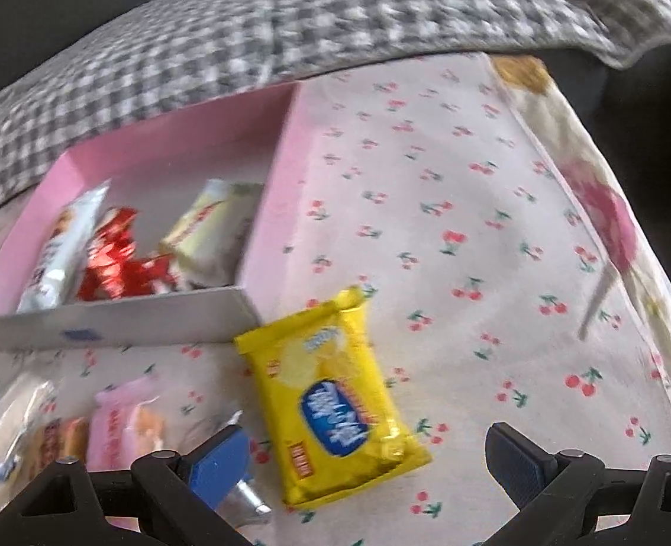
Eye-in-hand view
The distance from the camera to the pink-lined box at pixel (131, 323) is 0.222 m.
The 3D distance between the pink-lined box at pixel (131, 323) and pixel (229, 362) comes to 0.060 m.
The yellow packet at pixel (331, 406) lies at roughly 0.169 m from the camera.
The camera sees the cherry-print cloth at pixel (485, 246) at a depth of 0.229 m.
